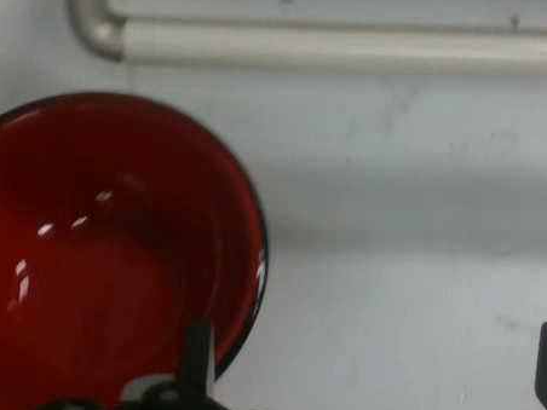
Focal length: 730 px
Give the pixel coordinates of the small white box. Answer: small white box not visible
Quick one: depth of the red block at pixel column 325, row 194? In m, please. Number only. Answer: red block not visible
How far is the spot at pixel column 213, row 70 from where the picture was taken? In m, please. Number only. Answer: 0.410
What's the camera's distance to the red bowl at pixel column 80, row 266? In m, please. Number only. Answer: 0.358
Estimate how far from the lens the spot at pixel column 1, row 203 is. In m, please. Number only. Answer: 0.341
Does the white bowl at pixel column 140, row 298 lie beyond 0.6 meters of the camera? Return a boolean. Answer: not in the image
